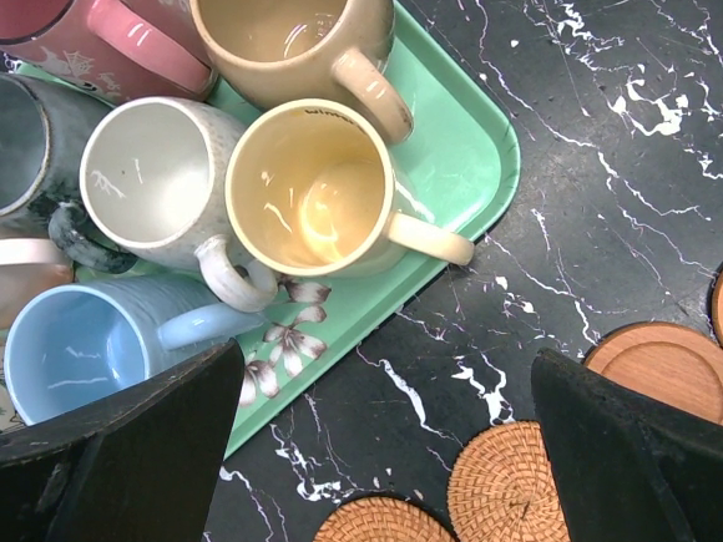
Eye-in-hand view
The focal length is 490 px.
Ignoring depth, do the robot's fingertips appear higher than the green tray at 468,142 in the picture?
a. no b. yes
a
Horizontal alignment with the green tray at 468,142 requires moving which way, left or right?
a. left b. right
b
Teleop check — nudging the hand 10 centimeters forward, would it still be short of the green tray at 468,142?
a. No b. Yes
b
